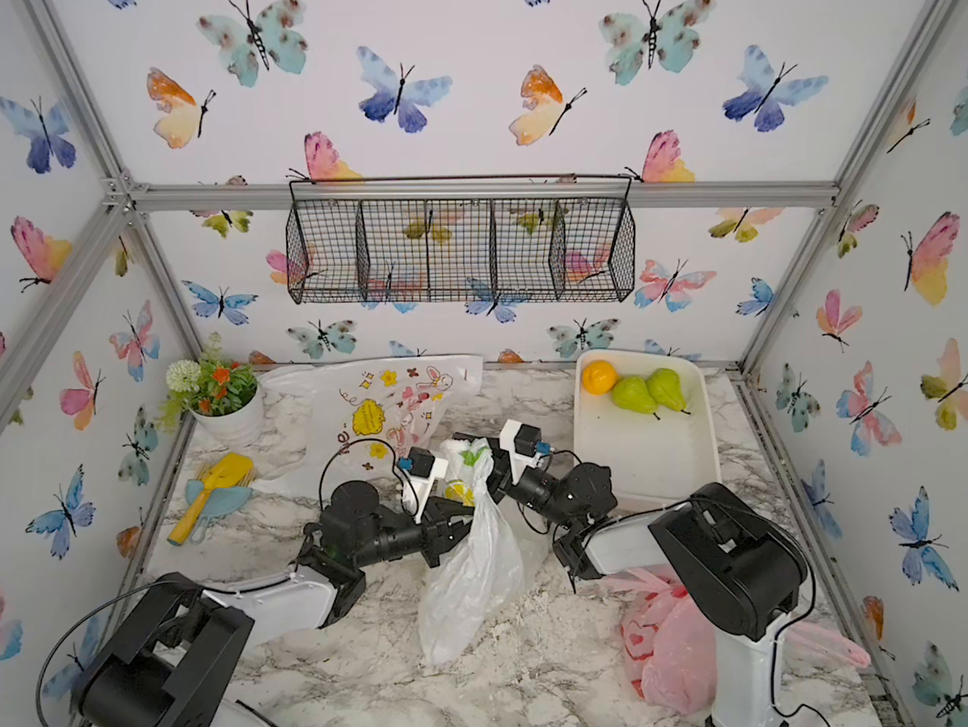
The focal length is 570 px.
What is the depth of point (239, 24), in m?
0.787
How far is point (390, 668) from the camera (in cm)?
84.6
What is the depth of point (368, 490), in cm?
68.9
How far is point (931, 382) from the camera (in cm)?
79.2
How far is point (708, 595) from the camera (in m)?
0.542
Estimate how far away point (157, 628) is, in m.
0.467
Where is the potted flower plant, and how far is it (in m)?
(223, 398), 1.011 m
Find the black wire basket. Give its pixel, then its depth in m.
(363, 239), 0.993 m
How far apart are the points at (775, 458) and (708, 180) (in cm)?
54.0
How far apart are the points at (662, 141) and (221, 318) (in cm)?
87.7
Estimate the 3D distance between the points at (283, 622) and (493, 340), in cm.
79.6
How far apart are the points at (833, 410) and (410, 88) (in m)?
0.877
